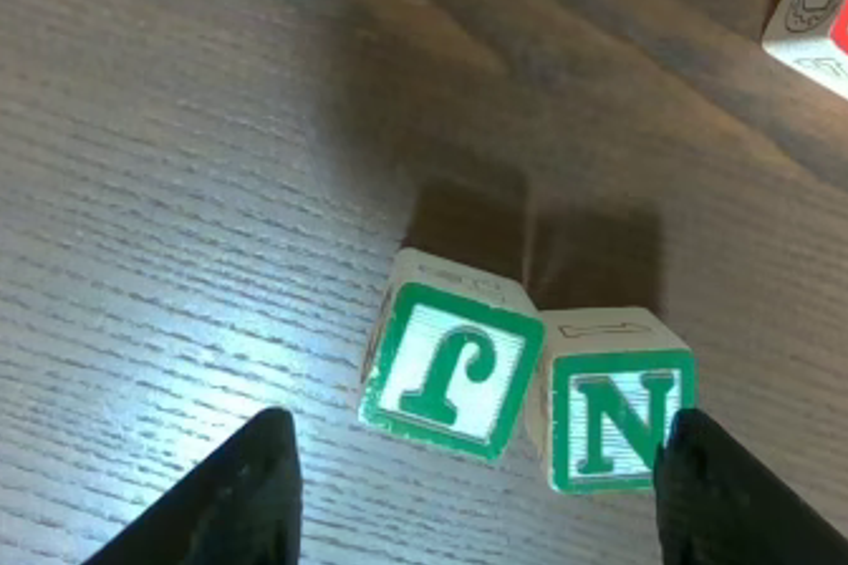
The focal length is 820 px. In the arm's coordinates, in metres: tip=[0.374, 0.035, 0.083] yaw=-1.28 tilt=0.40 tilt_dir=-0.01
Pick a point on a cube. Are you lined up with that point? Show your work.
Cube: at (458, 334)
Spot straight below the gripper: (427, 321)
Offset right in the picture ≈ 0.005 m
Offset up in the picture ≈ -0.003 m
Picture right, in the arm's axes = (cos(yaw), sin(yaw)) = (cos(-1.28), sin(-1.28)) = (0.287, -0.958)
Picture up, in the arm's axes = (-sin(yaw), cos(yaw)) = (0.958, 0.287)
Move = offset right · picture right + offset up · picture up = 0.005 · (0.287, -0.958) + (-0.003) · (0.958, 0.287) = (-0.001, -0.006) m
Goal = tip + move = (0.374, 0.035) + (-0.001, -0.006) = (0.373, 0.029) m
Length of the move = √((-0.001)² + (-0.006)²) = 0.006 m
Lined up (within 0.02 m)? 0.006 < 0.02, so yes
